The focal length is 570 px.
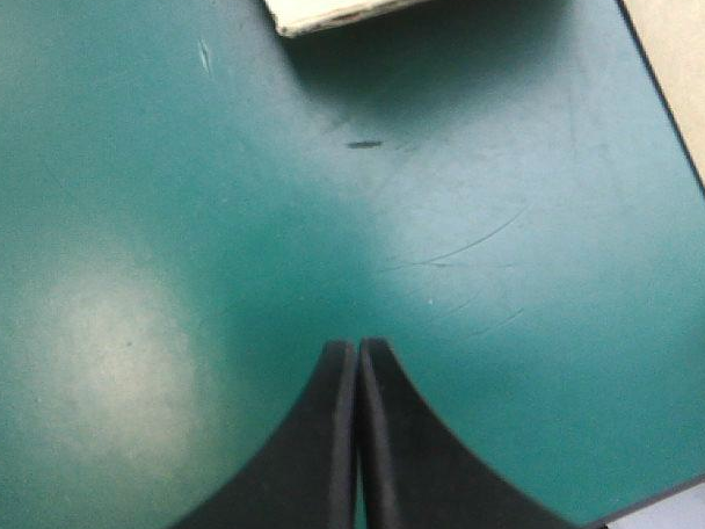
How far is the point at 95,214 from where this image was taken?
148 millimetres

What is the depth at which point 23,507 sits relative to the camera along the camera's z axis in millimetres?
155

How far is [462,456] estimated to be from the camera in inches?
3.02

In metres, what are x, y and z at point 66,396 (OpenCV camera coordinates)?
(-0.074, 0.034, 0.152)

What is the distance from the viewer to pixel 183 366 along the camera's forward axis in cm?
15.3

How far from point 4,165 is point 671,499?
0.202 meters

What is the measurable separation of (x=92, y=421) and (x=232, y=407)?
0.119ft

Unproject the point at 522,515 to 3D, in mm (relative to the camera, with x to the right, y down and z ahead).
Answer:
(18, 27, 63)

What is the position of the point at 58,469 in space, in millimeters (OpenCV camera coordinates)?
(-76, 53, 154)

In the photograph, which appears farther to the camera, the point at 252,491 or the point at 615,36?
the point at 615,36

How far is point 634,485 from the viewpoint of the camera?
16.3 cm

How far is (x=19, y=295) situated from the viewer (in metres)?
0.149

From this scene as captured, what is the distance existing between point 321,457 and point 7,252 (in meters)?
0.114

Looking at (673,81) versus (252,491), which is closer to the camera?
(252,491)

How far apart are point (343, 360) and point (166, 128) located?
0.265 ft

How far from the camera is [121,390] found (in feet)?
0.501

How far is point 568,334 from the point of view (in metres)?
0.157

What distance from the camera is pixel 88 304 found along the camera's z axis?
15.0 centimetres

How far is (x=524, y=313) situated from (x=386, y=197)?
49mm

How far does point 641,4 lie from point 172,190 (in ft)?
0.435

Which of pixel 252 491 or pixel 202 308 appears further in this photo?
pixel 202 308
